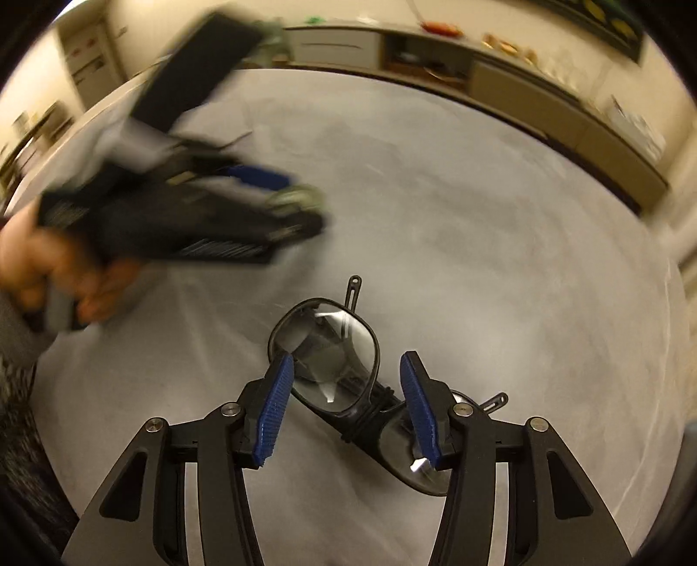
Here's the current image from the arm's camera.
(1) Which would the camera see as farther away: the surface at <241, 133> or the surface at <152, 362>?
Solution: surface at <241, 133>
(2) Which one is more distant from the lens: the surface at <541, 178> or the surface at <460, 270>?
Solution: surface at <541, 178>
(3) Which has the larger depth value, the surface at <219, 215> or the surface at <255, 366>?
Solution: surface at <255, 366>
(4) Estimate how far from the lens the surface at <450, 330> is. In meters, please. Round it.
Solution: 0.16
